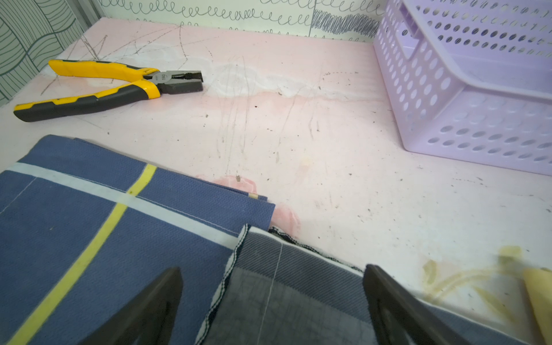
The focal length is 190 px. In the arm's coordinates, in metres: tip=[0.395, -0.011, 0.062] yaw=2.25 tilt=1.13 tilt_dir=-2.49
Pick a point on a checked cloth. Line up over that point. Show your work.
Checked cloth: pixel (298, 298)
Going straight down, the gripper lands at: (271, 285)
Offset right in the picture ≈ 0.016 m
Offset up in the picture ≈ -0.006 m
Picture right, in the arm's axes = (cos(yaw), sin(yaw)) = (cos(2.25), sin(2.25)) = (-0.628, 0.778)
Picture up, in the arm's axes = (-sin(yaw), cos(yaw)) = (-0.778, -0.628)
Move = offset right × picture right + offset up × picture up = 0.016 × (-0.628, 0.778) + (-0.006) × (-0.778, -0.628) = (-0.005, 0.016) m
Target = tip + move = (0.395, -0.011) + (-0.005, 0.016) = (0.390, 0.005) m
Length of the move = √((-0.005)² + 0.016²) = 0.017 m
Lined up already (within 0.02 m)? 0.017 < 0.02, so yes
